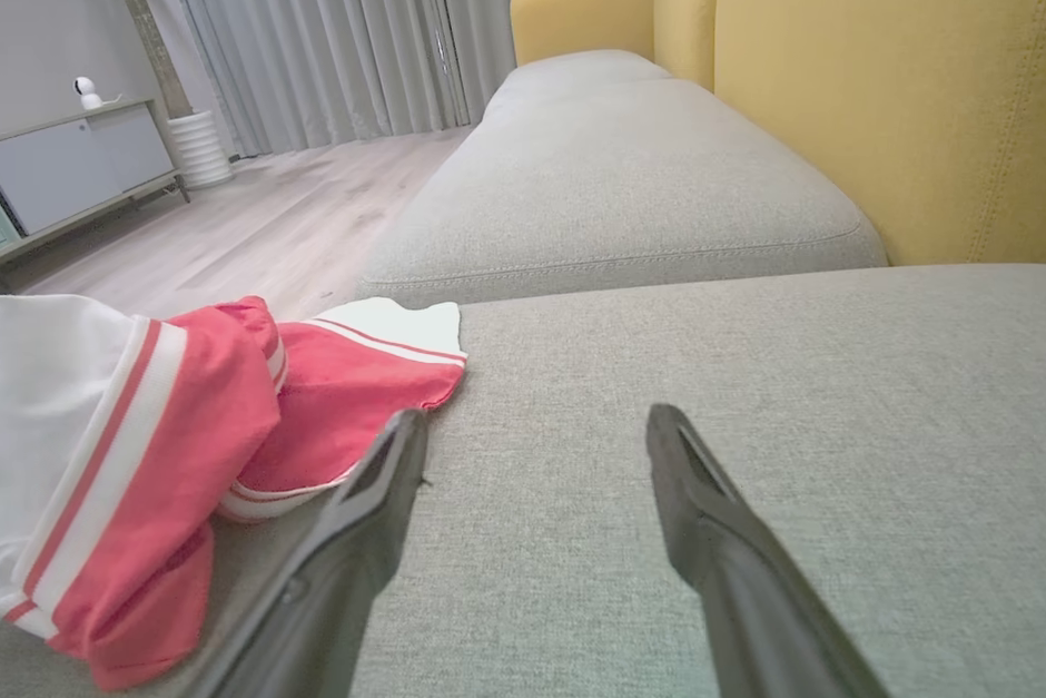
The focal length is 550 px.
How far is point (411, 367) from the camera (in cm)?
26.8
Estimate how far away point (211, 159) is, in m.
2.905
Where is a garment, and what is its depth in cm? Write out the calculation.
Pixel: (92, 459)
Opposite edges: (152, 678), (154, 319)
Apparent size = sqrt((154 - 152)^2 + (678 - 319)^2) = 359 px
Physical size ≈ 11.8 cm
Depth = focal length * physical size / apparent size = 550 * 11.8 / 359 = 18.1 cm
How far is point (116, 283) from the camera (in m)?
1.793
